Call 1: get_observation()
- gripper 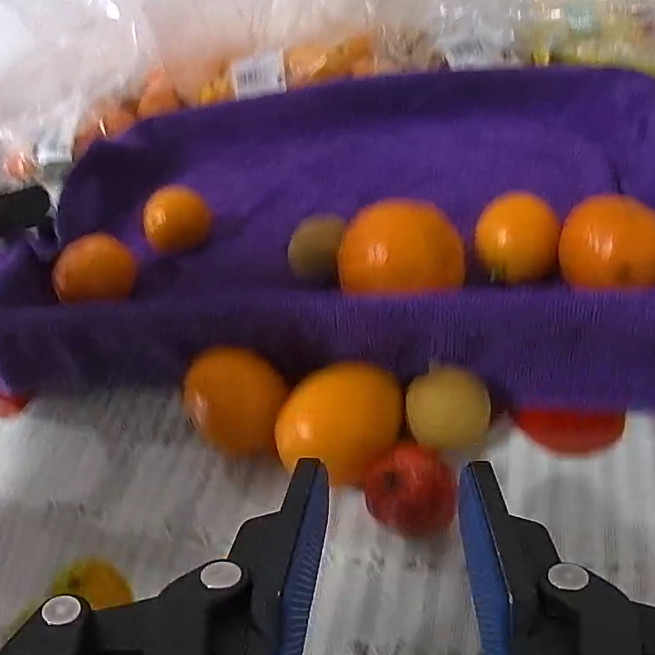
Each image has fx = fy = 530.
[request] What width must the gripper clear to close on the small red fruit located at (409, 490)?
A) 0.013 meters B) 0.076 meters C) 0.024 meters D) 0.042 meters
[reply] C
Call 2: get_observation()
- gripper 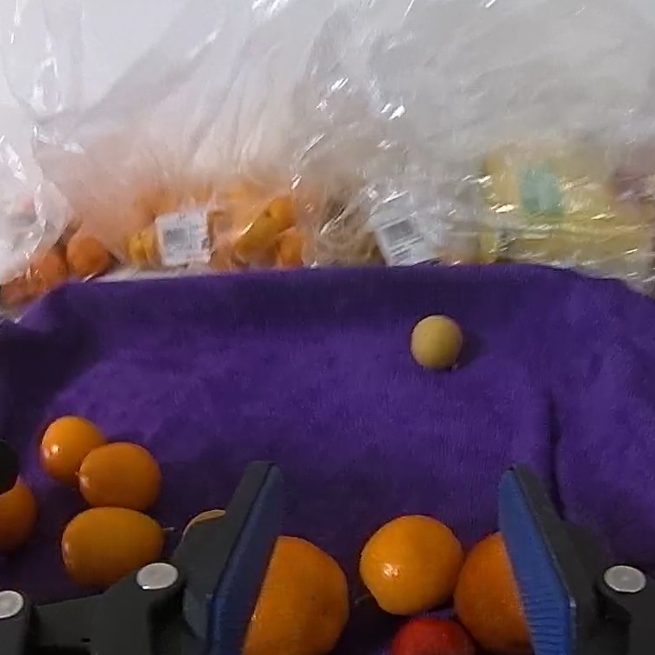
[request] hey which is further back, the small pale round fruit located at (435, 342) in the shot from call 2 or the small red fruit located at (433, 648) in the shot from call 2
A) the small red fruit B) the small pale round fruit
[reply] B
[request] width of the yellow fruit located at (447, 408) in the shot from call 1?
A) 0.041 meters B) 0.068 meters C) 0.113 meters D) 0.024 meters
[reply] D
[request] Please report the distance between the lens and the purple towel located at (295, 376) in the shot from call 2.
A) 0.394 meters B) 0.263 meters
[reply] B
